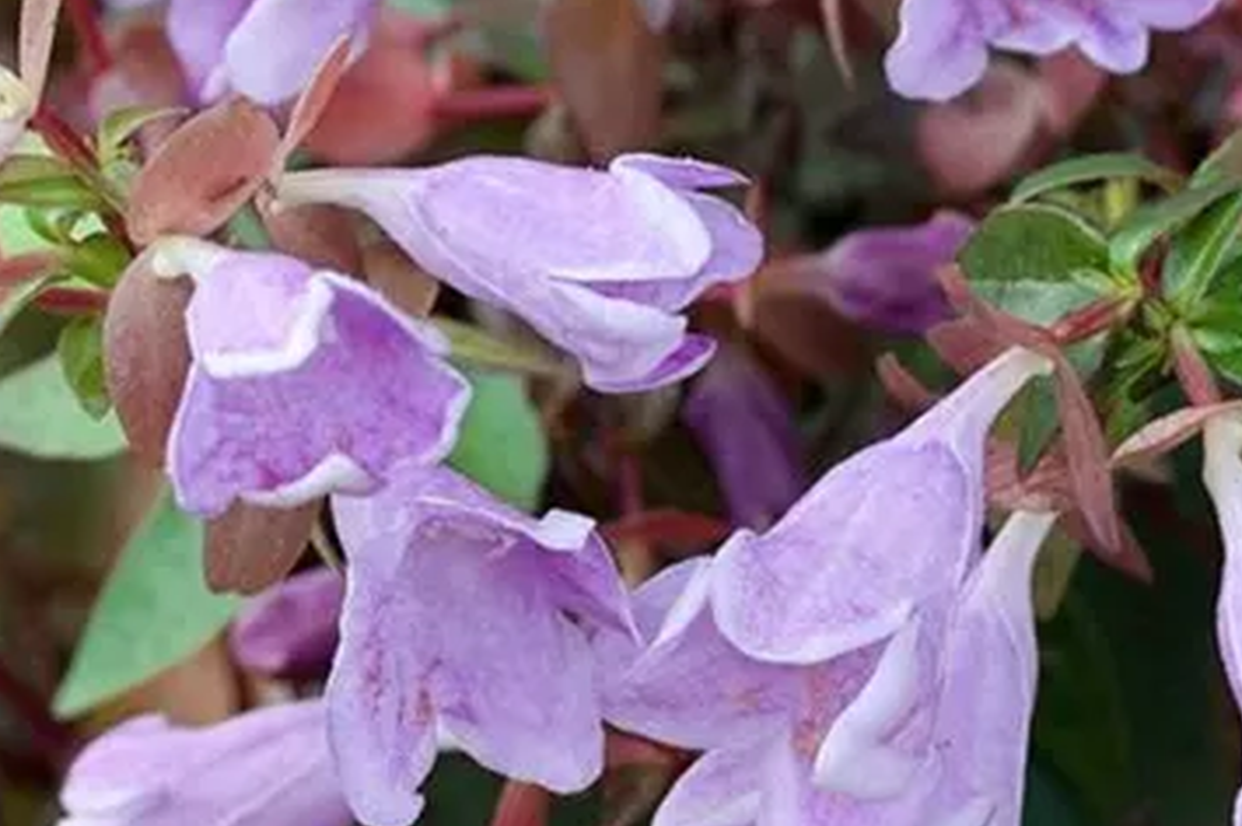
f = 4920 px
- distance the reddish leaf at [148, 355] to the elongated flower tube at [855, 680]: 5.6cm
- the reddish leaf at [148, 355] distance from viewpoint: 34.8cm
- camera depth of the surface at [1040, 425]: 36.8cm
